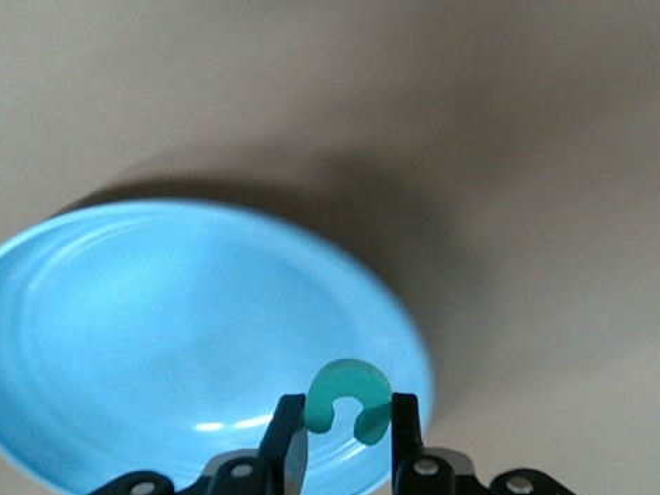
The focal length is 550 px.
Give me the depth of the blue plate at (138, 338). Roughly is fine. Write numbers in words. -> Two hundred forty-nine millimetres.
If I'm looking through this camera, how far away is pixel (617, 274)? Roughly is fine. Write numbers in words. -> Two hundred twenty-five millimetres.
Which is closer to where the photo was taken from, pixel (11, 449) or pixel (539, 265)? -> Pixel (539, 265).
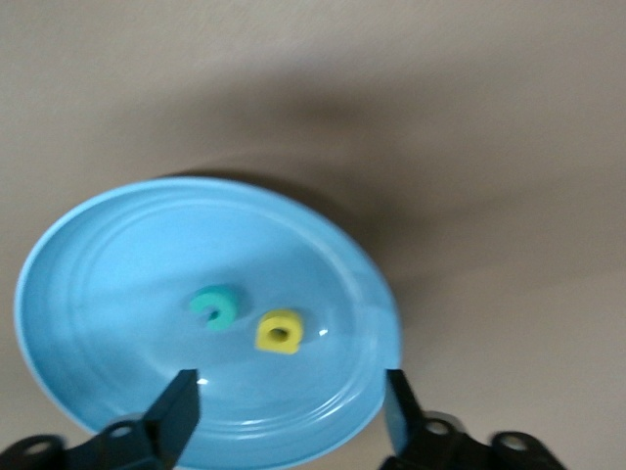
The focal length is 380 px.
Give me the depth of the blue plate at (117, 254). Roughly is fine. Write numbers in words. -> One hundred ninety-one millimetres.
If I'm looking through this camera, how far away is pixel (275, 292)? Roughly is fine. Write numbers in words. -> Two hundred four millimetres.
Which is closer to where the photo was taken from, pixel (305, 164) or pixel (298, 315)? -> Pixel (305, 164).
